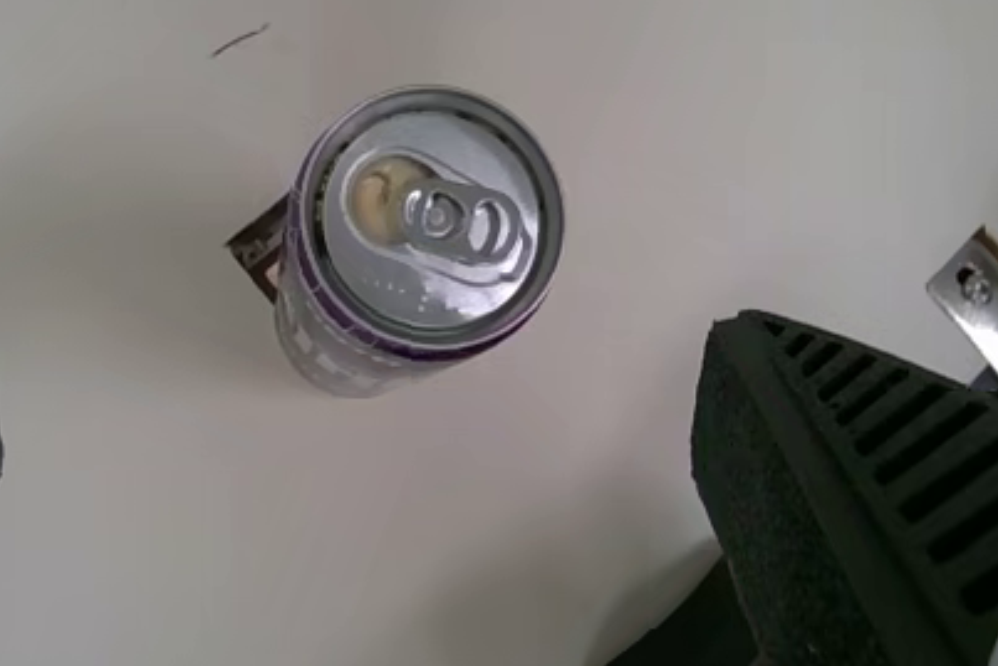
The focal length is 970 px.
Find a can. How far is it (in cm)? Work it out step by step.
Location: (424, 224)
Edge pixels: (286, 241), (560, 241)
Apparent size = 560 - 286 = 274 px
True size ≈ 5.6 cm
Distance from the camera = focal length × true size / apparent size = 970 × 5.6 / 274 = 19.8 cm
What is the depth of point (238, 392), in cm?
33.0
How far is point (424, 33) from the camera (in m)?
0.363
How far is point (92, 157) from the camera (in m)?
0.336
